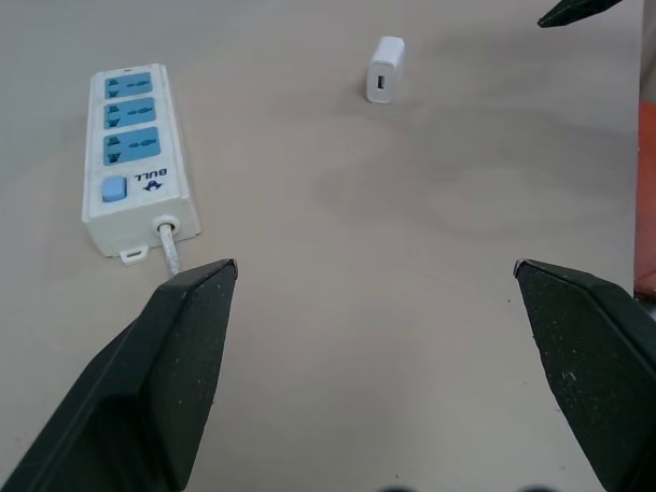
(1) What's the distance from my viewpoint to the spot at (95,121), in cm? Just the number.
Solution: 26.2
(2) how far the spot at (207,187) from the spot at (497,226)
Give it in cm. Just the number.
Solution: 18.9
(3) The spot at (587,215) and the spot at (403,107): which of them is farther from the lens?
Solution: spot at (403,107)
